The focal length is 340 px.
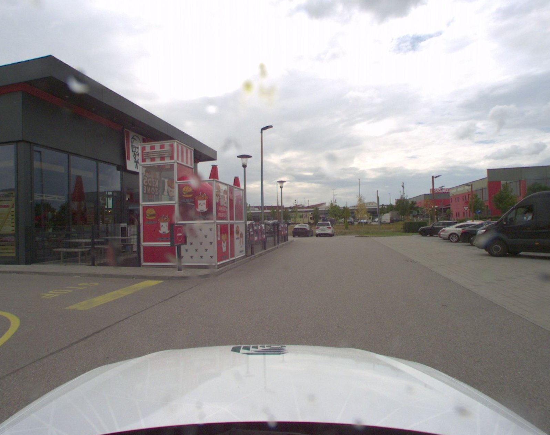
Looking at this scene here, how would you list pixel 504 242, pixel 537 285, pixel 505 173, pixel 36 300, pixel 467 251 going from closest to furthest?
pixel 36 300, pixel 537 285, pixel 504 242, pixel 467 251, pixel 505 173

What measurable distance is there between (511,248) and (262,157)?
36.5ft

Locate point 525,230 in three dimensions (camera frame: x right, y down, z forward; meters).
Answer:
(9.64, 0.50, 13.67)

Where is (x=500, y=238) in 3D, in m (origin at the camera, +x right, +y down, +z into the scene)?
(9.30, 0.88, 14.60)

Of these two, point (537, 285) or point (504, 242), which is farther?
point (504, 242)

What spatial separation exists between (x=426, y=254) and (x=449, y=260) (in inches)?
94.8

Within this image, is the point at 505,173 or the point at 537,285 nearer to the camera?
the point at 537,285

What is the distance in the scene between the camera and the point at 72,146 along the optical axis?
1271 cm

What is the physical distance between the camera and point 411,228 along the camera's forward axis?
138ft

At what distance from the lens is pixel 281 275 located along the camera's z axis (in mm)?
9012

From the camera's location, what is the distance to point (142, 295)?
6.61 meters

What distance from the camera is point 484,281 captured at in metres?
8.68

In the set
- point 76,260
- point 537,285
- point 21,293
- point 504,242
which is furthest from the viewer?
point 504,242

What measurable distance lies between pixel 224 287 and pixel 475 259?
35.1 feet

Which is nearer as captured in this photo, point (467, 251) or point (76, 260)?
point (76, 260)

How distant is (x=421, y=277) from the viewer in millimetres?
9178

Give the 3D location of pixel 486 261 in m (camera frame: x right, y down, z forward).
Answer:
(7.53, 1.57, 12.56)

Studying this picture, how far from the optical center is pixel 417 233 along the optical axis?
122 feet

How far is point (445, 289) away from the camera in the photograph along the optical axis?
299 inches

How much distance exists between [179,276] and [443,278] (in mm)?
6892

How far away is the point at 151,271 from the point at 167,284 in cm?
143

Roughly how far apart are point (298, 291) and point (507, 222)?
37.3 ft

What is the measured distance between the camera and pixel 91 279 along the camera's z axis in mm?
8557
